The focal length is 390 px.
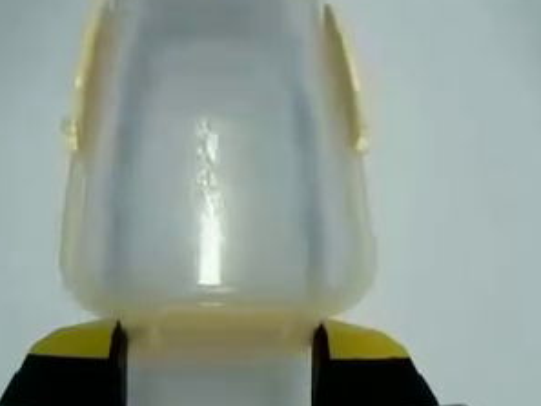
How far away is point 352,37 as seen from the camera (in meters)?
0.256

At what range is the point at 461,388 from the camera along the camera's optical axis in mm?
188

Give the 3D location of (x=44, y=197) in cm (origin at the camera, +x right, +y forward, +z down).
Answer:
(-12.5, 18.9, 0.0)

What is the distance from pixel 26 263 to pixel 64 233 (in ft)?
0.096

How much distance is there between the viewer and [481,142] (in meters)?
0.243

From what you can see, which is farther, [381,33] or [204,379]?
[381,33]

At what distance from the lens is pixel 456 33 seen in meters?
0.278

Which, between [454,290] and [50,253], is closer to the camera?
[50,253]

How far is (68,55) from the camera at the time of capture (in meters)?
0.220

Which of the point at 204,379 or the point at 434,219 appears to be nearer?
the point at 204,379

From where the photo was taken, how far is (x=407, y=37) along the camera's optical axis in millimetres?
265

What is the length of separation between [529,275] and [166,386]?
0.232 m

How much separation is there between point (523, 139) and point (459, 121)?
0.066 meters

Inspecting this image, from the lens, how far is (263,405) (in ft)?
0.569

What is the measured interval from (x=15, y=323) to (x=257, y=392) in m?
0.130

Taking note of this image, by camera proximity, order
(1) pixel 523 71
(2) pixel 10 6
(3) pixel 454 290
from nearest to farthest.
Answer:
1. (3) pixel 454 290
2. (2) pixel 10 6
3. (1) pixel 523 71

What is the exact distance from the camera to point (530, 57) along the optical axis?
29.0cm

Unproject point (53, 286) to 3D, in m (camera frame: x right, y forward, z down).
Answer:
(-0.110, 0.175, 0.047)

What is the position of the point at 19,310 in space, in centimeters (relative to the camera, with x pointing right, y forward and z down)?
(-12.9, 16.7, 6.2)

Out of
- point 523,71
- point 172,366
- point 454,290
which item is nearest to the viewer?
point 172,366

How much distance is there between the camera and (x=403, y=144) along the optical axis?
0.231m

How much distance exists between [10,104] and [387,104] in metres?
0.248

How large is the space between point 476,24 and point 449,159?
158mm
